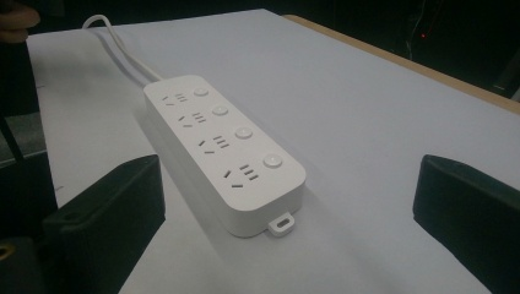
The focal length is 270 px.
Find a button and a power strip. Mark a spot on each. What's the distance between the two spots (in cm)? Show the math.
Button: pixel (274, 161), depth ≈ 20.8 cm
Power strip: pixel (248, 175), depth ≈ 19.6 cm
Gap across the image ≈ 2.2 cm
Depth gap = 20.8 - 19.6 = 1.2 cm
Total distance = √(gap across the image² + depth gap²) = √(2.2² + 1.2²) = 2.5 cm
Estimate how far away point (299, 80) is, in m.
0.392
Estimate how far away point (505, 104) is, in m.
0.365
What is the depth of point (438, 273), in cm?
18.2
